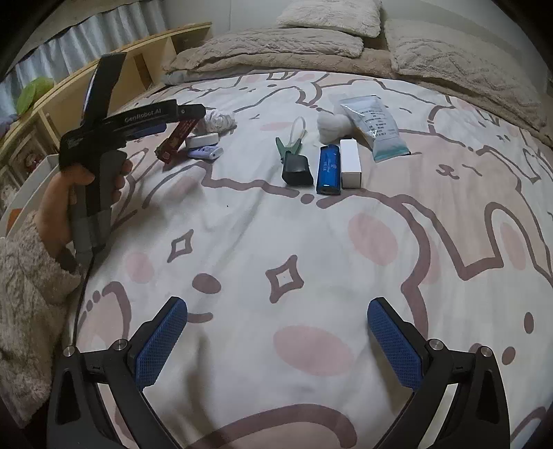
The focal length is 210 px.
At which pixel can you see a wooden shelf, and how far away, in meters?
(131, 85), 0.713 meters

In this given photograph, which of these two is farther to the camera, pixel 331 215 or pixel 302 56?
pixel 302 56

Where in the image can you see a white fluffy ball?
[332,126]

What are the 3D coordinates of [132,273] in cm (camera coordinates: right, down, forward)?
(-13.7, 3.3, 16.6)

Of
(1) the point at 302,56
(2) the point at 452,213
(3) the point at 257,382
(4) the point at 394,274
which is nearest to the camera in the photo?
(3) the point at 257,382

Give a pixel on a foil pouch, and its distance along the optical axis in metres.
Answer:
[375,126], 0.211 metres

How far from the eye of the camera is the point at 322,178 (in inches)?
7.61

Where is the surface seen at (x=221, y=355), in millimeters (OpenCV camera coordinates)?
(-36, 74, 117)

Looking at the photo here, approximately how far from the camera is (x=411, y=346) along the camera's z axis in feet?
0.214

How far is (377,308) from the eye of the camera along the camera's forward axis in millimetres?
99

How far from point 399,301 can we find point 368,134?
0.621ft

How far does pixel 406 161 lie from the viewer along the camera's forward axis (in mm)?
208

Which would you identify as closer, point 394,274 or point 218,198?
point 394,274

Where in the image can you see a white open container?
(31,187)

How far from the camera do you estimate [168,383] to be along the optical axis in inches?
4.16

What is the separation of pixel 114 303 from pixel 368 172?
28.2cm

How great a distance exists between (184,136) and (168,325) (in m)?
0.260

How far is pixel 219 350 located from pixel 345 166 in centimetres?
18.1

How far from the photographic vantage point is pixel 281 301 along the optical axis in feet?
0.440

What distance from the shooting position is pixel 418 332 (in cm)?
7.3

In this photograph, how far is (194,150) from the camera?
271 millimetres

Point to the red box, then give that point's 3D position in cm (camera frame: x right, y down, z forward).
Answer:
(176, 140), at (-14.2, -13.7, 25.2)

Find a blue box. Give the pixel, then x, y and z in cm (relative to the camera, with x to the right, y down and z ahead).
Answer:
(328, 169), at (5.0, -6.7, 20.0)
